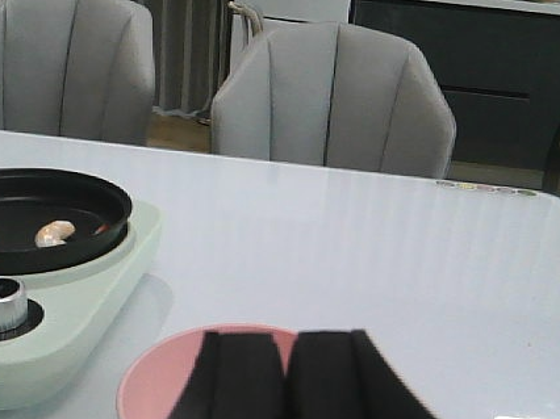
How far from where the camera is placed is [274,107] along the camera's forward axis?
1.329 metres

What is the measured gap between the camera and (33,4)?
145.0 centimetres

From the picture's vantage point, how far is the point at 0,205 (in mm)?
538

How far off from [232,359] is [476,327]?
48.4cm

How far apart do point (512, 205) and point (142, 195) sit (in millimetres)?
475

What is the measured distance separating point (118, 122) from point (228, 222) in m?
0.787

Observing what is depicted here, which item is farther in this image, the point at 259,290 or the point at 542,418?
the point at 259,290

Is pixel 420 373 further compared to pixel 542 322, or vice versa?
pixel 542 322

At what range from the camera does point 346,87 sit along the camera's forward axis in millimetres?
1349

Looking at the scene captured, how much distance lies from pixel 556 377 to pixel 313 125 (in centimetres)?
92.5

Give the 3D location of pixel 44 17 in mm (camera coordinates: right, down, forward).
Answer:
(-530, -431, 1455)

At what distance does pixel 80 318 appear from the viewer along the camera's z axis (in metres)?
0.394

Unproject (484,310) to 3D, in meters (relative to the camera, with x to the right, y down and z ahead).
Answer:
(0.181, 0.090, 0.579)

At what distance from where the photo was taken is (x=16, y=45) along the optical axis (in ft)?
4.745

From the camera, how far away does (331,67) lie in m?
1.360

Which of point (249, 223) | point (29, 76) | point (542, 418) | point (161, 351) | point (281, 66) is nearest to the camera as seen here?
point (161, 351)

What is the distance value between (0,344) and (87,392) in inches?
3.22

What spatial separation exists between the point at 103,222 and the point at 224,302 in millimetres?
121

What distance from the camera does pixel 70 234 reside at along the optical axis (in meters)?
0.513

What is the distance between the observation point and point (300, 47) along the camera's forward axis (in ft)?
4.396

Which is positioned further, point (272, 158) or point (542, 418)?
point (272, 158)

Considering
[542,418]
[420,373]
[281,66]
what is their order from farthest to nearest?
[281,66], [420,373], [542,418]

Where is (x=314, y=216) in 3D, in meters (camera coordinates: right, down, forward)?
(0.040, 0.008, 0.748)
